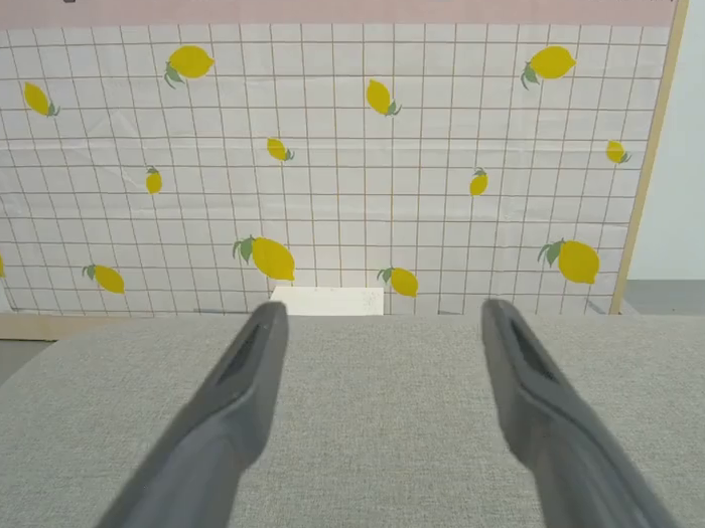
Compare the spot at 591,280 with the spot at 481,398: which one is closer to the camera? spot at 481,398
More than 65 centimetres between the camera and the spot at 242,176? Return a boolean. True
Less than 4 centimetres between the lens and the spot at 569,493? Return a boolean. False
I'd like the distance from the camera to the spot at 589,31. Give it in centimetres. 78.3
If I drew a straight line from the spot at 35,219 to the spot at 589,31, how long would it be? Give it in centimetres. 105.8
